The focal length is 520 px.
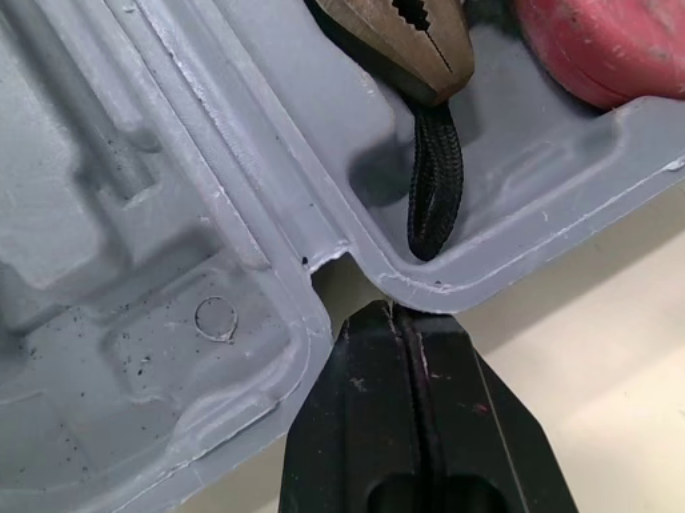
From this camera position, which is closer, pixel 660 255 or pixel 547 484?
pixel 547 484

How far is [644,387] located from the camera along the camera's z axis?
12.2 cm

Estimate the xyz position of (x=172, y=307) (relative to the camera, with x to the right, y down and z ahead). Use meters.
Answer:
(-0.033, 0.010, 0.103)

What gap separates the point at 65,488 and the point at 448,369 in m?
0.08

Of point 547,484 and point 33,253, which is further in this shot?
point 33,253

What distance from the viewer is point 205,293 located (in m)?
0.10

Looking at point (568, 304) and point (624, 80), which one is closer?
point (624, 80)

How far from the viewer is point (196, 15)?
0.282ft

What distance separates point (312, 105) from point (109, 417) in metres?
0.07

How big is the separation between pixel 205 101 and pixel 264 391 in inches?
1.82

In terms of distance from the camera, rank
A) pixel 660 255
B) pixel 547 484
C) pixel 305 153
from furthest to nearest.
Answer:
pixel 660 255
pixel 305 153
pixel 547 484

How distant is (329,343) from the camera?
7.8 centimetres

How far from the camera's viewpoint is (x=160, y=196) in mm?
90

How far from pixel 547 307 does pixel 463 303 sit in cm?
5.5

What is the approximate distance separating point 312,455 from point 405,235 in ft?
0.15

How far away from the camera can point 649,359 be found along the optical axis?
0.401 feet

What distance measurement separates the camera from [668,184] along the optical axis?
0.08 metres

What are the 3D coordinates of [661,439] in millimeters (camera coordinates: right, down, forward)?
(76, 44, 121)

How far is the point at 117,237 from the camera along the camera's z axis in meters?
0.09

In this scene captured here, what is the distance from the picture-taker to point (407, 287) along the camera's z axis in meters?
0.08

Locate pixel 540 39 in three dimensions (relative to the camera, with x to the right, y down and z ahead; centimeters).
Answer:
(3.6, -3.9, 9.6)

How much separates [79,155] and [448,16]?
0.07 meters

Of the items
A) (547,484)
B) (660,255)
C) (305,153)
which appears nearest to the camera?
(547,484)
